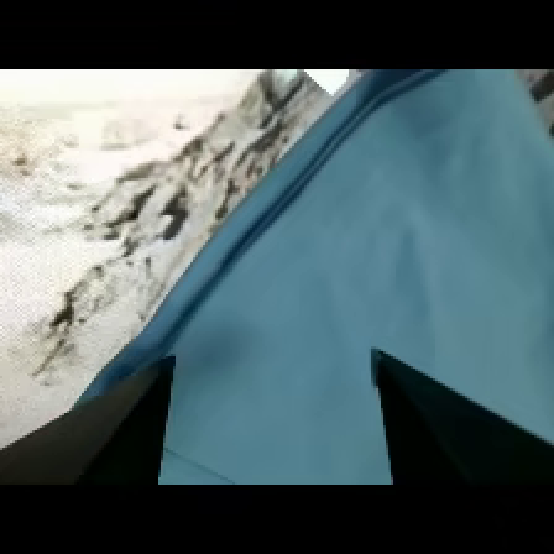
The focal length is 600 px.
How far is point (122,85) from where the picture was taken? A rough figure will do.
Point (122,85) sits about 202 mm away.

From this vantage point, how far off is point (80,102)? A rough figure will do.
Looks like 198 mm.

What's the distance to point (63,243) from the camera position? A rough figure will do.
About 208 mm.

